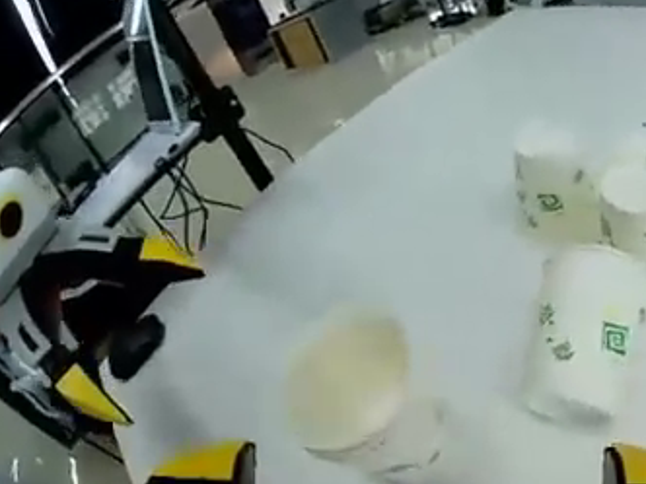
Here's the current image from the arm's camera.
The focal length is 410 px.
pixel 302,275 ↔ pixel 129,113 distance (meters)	5.4
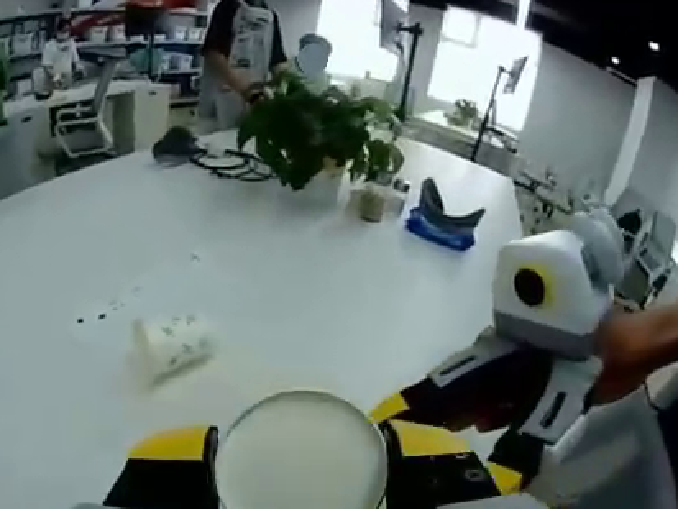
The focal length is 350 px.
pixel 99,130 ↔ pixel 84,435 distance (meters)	2.3
